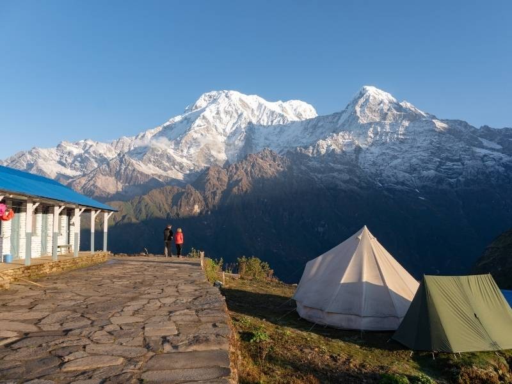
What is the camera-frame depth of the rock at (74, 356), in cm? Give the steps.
Opposite edges: (63, 359), (87, 353)
Actual size across the view ≈ 28.9 cm
Apparent size = √((87 - 63)² + (359 - 353)²) = 25 px
Focal length ≈ 410 px
Depth = focal length · actual size / apparent size = 410 · 28.9 / 25 = 474.0 cm
